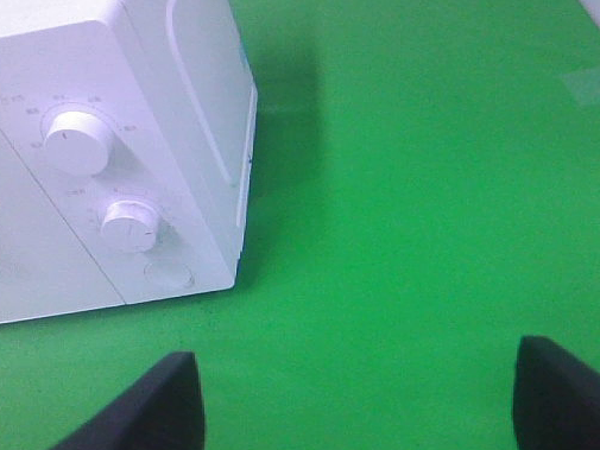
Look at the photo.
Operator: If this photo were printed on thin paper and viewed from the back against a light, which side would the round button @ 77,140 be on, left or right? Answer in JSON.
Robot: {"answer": "right"}
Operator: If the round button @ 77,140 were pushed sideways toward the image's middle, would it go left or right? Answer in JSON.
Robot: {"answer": "right"}
